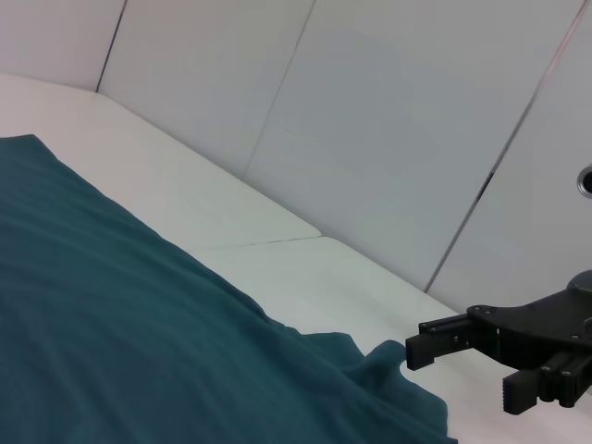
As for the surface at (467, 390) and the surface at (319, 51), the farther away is the surface at (319, 51).
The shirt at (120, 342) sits 42.2 cm from the camera.
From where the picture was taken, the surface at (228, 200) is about 88.7 cm away.
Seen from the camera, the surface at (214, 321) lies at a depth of 50.7 cm.
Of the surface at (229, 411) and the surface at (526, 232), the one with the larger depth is the surface at (526, 232).
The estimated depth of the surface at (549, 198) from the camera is 80.2 cm.
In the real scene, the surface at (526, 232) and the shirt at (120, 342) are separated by 61.7 cm, point to point.
